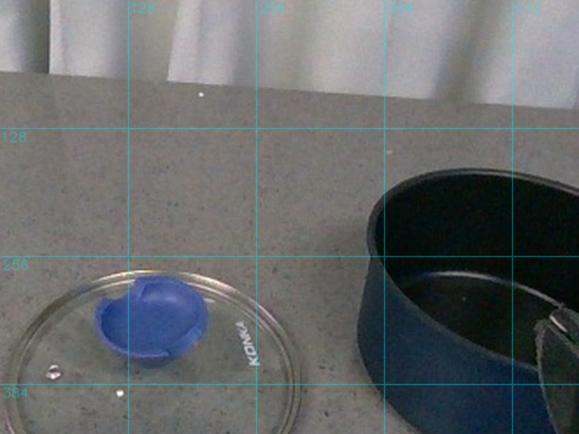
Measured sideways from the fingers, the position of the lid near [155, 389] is 3 centimetres to the left.
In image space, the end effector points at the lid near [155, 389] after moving down.
